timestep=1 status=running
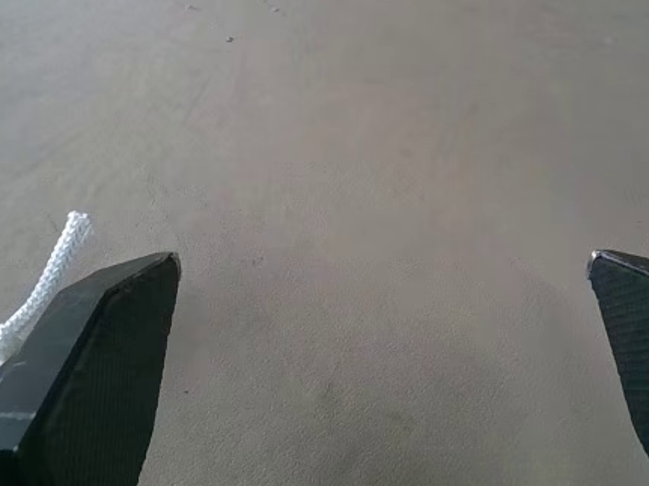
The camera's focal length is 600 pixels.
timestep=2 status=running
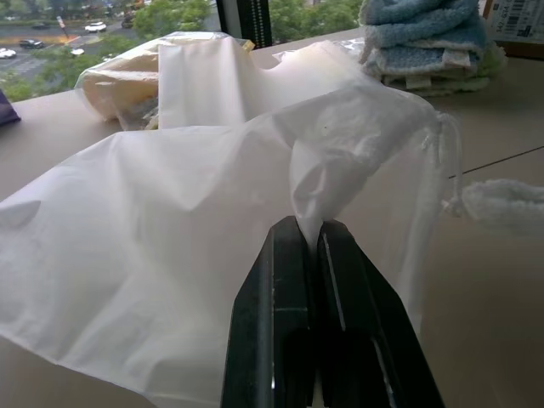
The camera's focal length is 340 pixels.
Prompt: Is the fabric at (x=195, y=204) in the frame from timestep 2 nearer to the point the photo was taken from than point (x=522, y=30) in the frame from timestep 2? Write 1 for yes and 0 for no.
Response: 1

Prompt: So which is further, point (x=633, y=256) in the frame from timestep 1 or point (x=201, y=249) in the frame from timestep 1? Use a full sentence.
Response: Of point (x=633, y=256) in the frame from timestep 1 and point (x=201, y=249) in the frame from timestep 1, the more distant from the viewpoint is point (x=201, y=249) in the frame from timestep 1.

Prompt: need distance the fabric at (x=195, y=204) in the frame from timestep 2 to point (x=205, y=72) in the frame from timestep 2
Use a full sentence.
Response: Between the fabric at (x=195, y=204) in the frame from timestep 2 and point (x=205, y=72) in the frame from timestep 2, the distance is 9.3 in.

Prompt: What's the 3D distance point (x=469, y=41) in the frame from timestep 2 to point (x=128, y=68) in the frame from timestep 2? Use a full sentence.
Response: Measured point to point, point (x=469, y=41) in the frame from timestep 2 and point (x=128, y=68) in the frame from timestep 2 are 14.9 in apart.

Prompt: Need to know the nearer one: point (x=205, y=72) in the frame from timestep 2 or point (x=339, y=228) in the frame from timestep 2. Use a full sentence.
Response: Of point (x=205, y=72) in the frame from timestep 2 and point (x=339, y=228) in the frame from timestep 2, nearest the camera position is point (x=339, y=228) in the frame from timestep 2.

